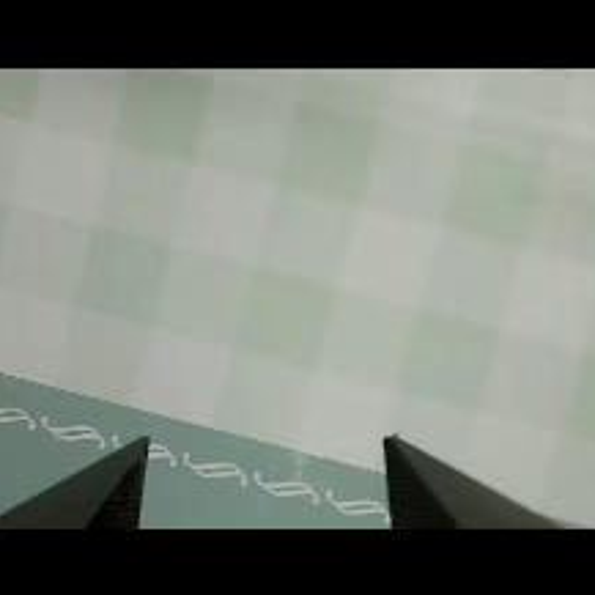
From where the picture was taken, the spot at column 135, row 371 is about 292 mm away.
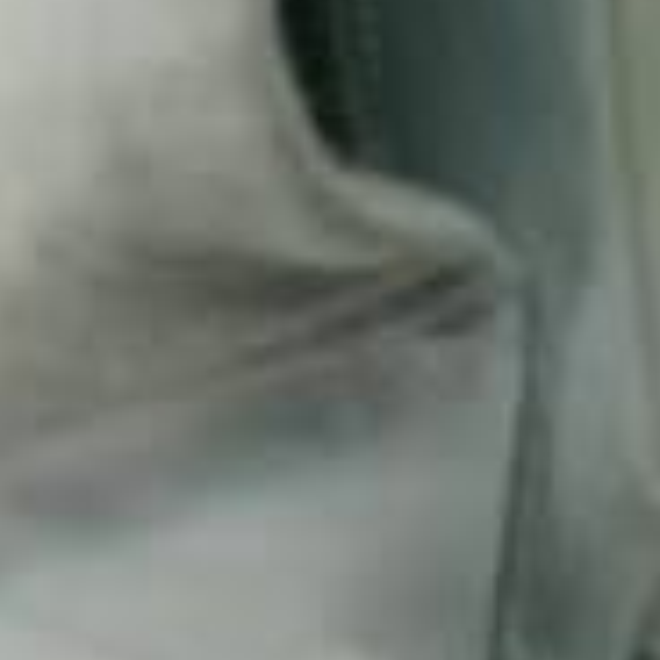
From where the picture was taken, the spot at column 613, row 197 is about 142 mm away.
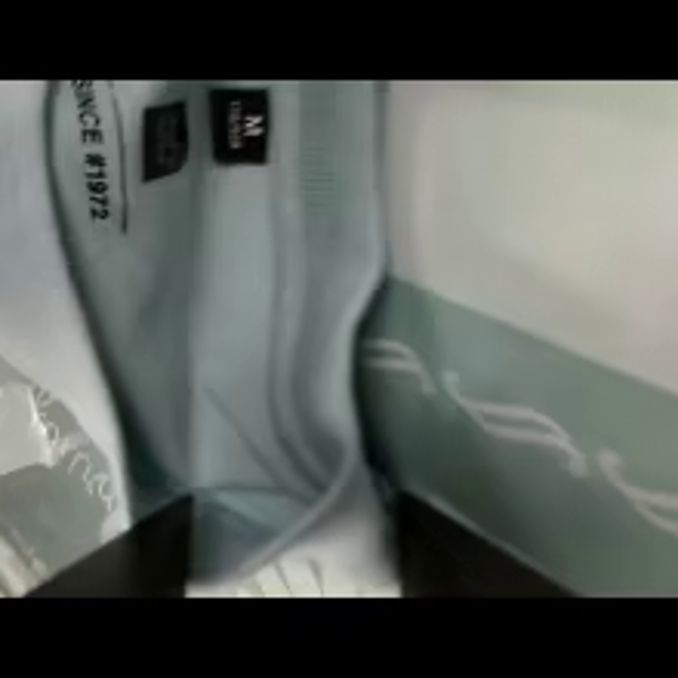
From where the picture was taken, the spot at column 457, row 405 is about 139 mm away.
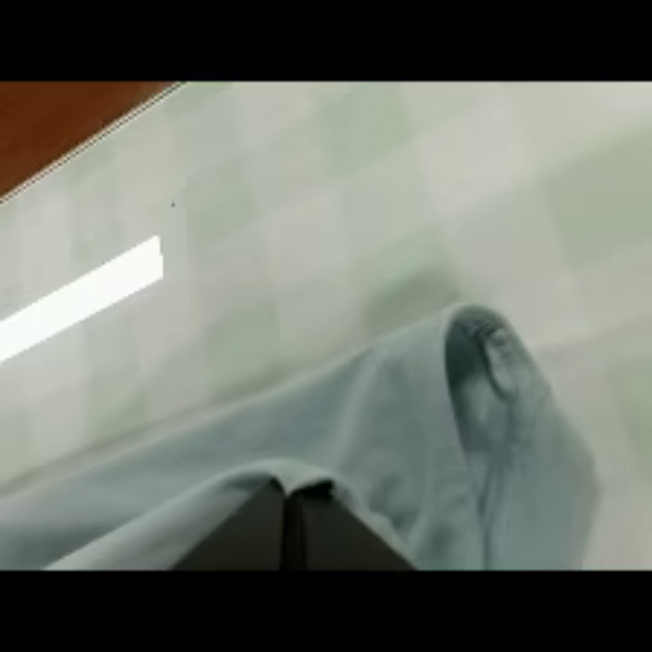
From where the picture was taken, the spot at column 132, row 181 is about 361 mm away.
